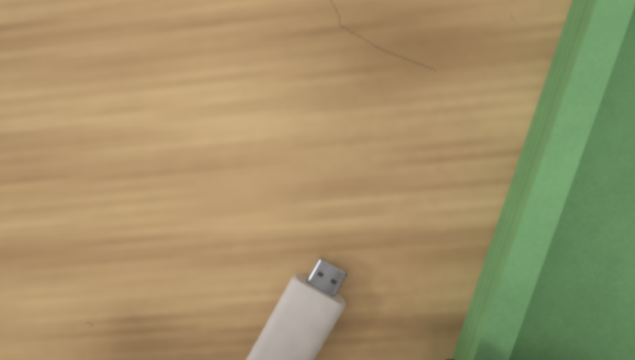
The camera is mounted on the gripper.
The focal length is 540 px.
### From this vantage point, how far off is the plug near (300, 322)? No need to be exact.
13 cm.

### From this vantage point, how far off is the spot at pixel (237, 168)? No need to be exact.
13 cm.

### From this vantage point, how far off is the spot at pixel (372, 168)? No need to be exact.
13 cm.

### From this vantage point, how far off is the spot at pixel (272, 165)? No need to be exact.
13 cm.

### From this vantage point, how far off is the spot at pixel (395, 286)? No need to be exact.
13 cm.

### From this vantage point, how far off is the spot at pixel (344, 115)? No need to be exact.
13 cm.

